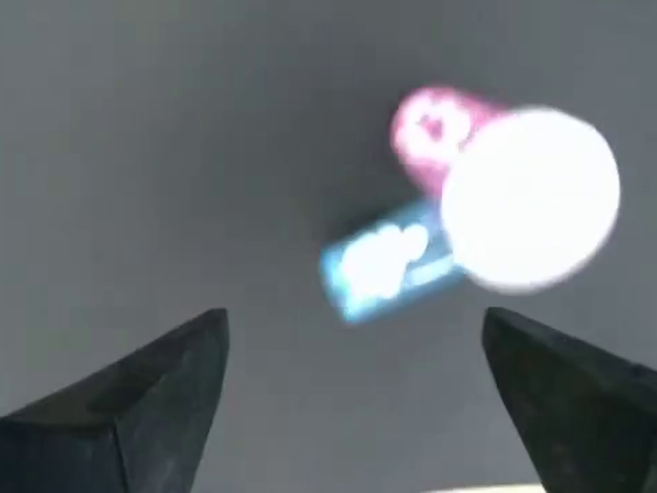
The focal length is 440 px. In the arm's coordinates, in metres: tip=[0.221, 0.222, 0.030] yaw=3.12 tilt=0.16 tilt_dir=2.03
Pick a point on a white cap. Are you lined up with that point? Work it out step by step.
White cap: at (531, 197)
Spot straight below the gripper: (339, 258)
Gap right in the picture ≈ 0.025 m
Gap up in the picture ≈ 0.041 m
Picture right, in the arm's axes = (cos(yaw), sin(yaw)) = (cos(3.12), sin(3.12)) = (-1.000, 0.022)
Picture up, in the arm's axes = (-sin(yaw), cos(yaw)) = (-0.022, -1.000)
Move = gap right × picture right + gap up × picture up = 0.025 × (-1.000, 0.022) + 0.041 × (-0.022, -1.000) = (-0.026, -0.040) m
New position = tip + move = (0.221, 0.222) + (-0.026, -0.040) = (0.195, 0.182) m
Length of the move = √((-0.026)² + (-0.040)²) = 0.048 m
Lined up (within 0.02 m)? 0.048 ≥ 0.02, so no
